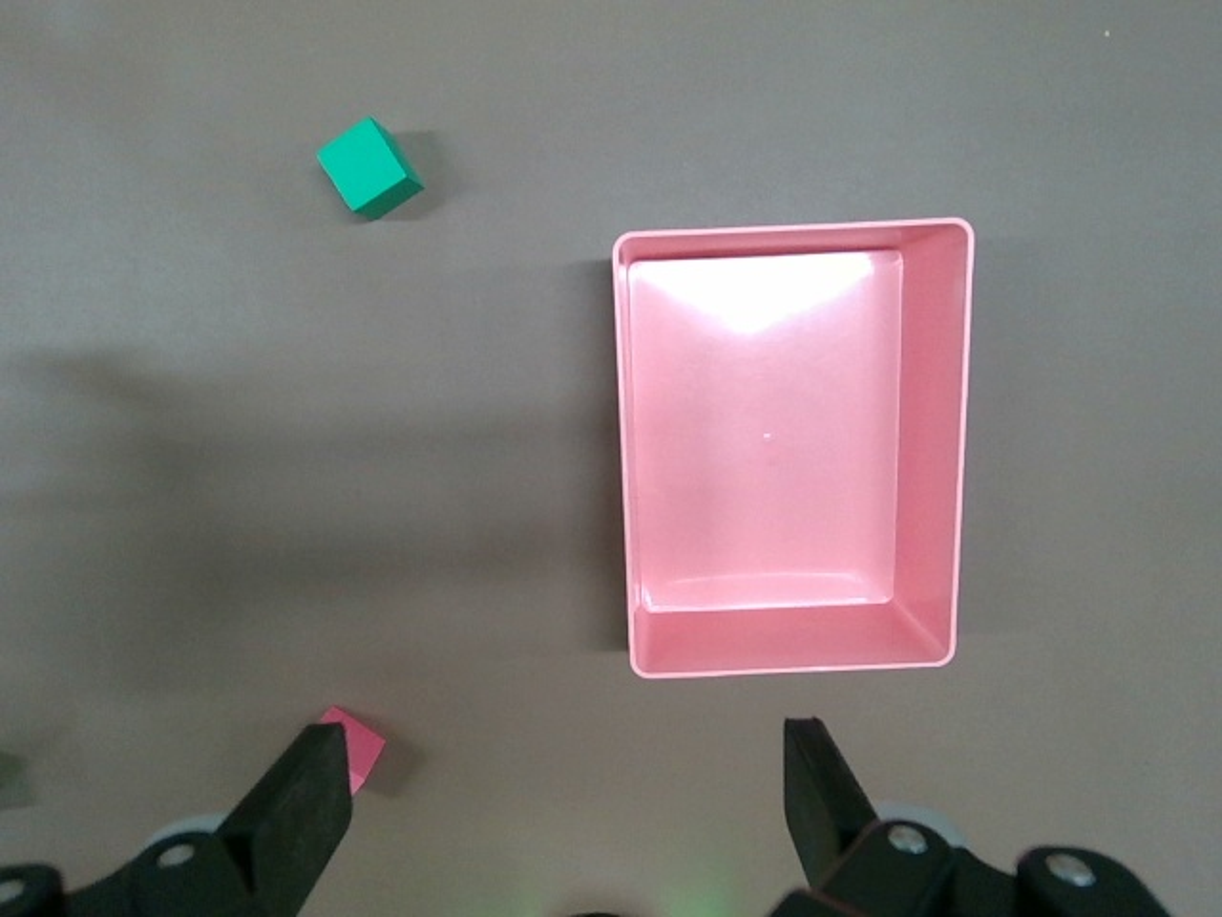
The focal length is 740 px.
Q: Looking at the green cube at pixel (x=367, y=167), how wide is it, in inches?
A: 2.1
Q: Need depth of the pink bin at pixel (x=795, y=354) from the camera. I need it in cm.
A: 60.1
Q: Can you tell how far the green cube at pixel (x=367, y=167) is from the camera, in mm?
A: 528
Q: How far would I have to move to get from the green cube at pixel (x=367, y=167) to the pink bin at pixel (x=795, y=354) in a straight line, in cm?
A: 35.5
